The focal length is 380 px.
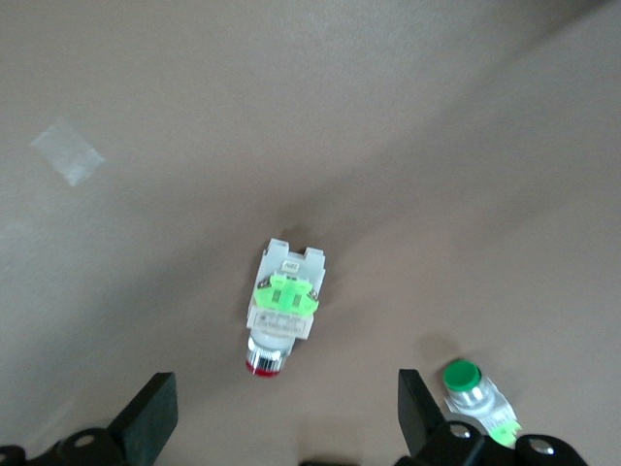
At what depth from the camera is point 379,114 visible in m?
0.210

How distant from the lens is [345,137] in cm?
21.2

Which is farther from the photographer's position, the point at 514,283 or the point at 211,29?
the point at 514,283

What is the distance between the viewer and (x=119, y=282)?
22.4 cm

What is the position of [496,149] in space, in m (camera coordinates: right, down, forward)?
(0.109, -0.053, 0.224)

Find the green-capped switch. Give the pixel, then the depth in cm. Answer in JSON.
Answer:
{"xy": [475, 388], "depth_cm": 24.7}

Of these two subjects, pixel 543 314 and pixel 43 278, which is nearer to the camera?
pixel 43 278

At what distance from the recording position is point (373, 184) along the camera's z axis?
0.730ft

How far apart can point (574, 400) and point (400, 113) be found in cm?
26.4

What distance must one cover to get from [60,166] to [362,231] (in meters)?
0.172

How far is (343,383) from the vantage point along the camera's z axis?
0.866ft

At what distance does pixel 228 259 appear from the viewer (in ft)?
0.745

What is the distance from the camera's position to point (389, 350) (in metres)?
0.259

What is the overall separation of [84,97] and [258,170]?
0.096 metres

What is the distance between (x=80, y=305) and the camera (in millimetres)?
226

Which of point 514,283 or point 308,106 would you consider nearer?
point 308,106

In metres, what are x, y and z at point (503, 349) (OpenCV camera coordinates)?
(0.137, 0.081, 0.270)

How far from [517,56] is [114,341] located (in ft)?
0.963
